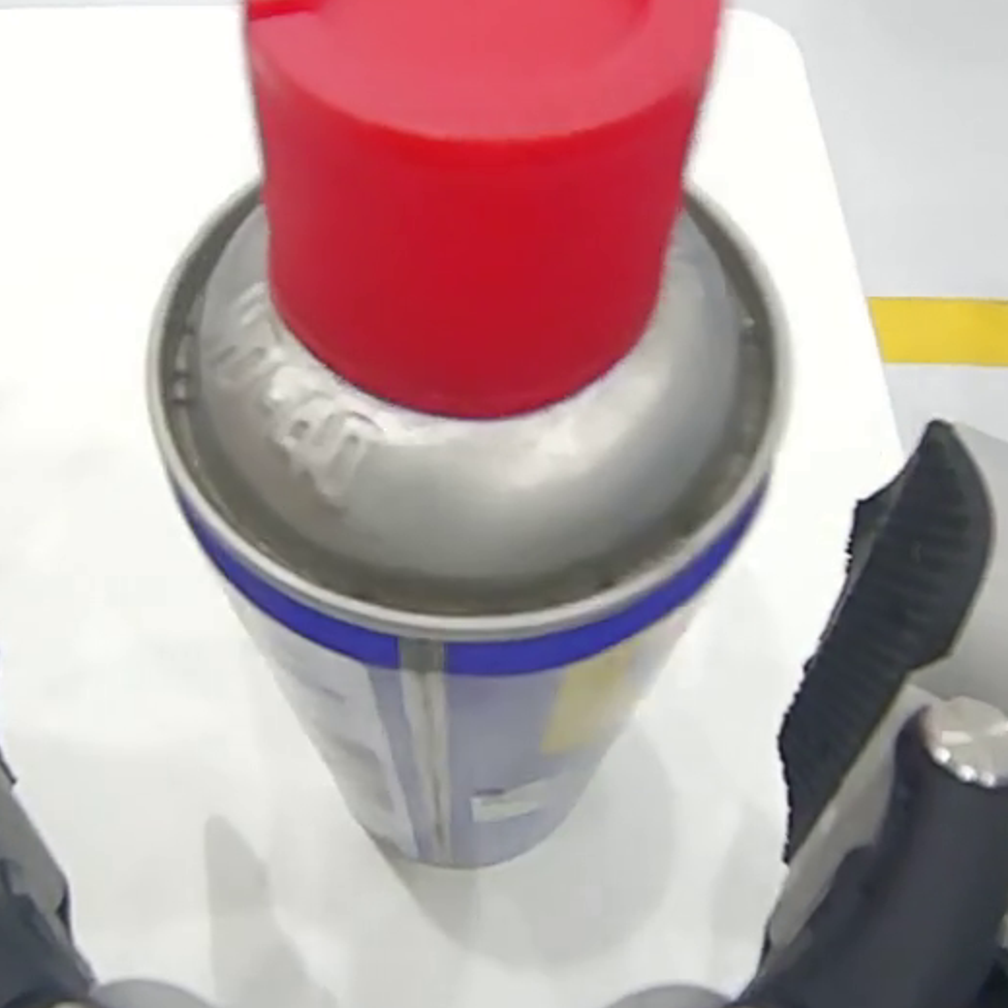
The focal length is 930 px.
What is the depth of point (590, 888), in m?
0.203
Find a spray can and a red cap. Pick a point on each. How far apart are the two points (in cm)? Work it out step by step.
Spray can: pixel (472, 386), depth: about 7.0 cm
Red cap: pixel (481, 45), depth: about 5.7 cm
Difference in the image plane: about 2.0 cm
Depth difference = 7.0 - 5.7 = 1.3 cm
Straight-line distance = sqrt(difference in the image plane^2 + depth difference^2) = sqrt(2.0^2 + 1.3^2) = 2.4 cm
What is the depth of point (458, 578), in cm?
7.5
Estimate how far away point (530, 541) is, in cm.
7.4
